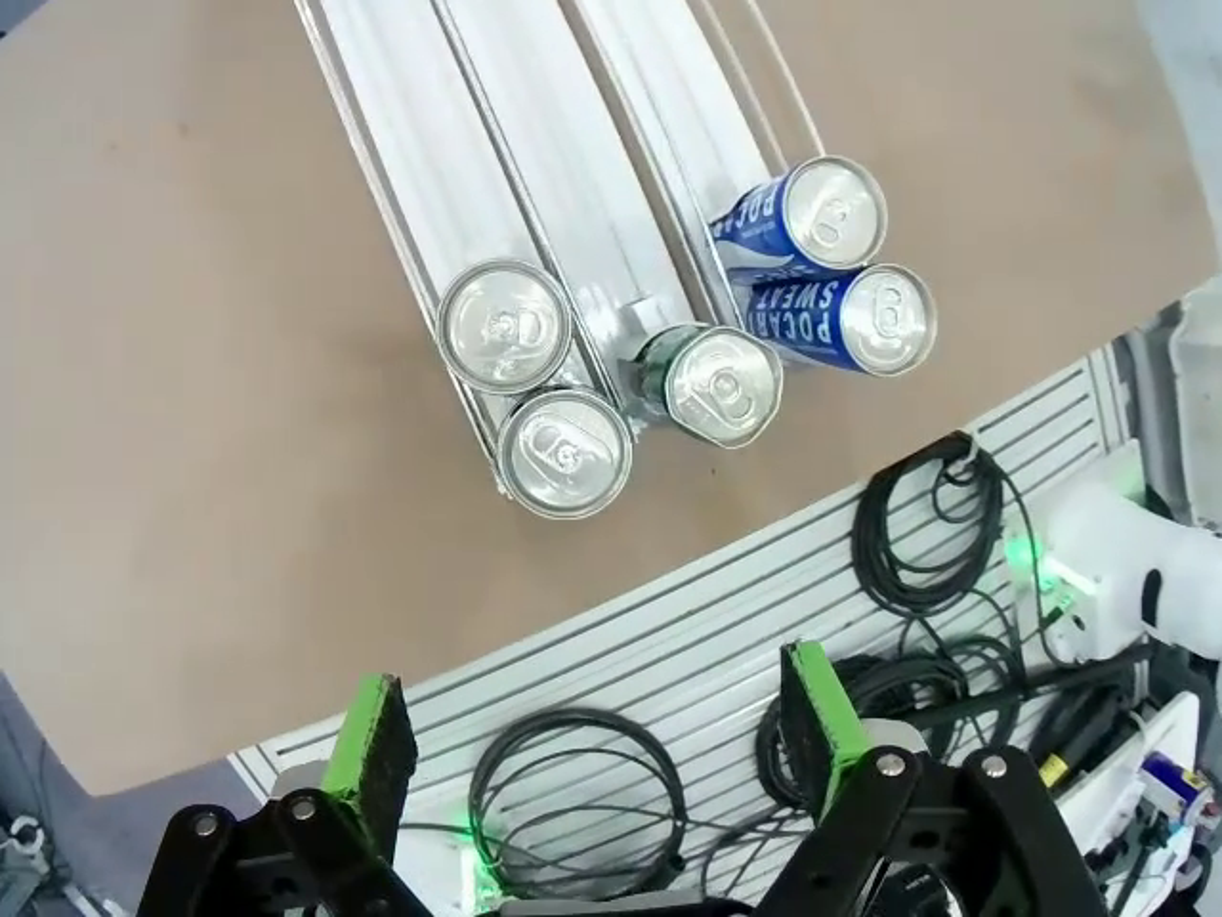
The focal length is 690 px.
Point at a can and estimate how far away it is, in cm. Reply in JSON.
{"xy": [503, 314], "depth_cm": 26.4}
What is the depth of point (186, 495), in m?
0.400
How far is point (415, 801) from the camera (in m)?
0.617
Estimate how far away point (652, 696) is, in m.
0.629
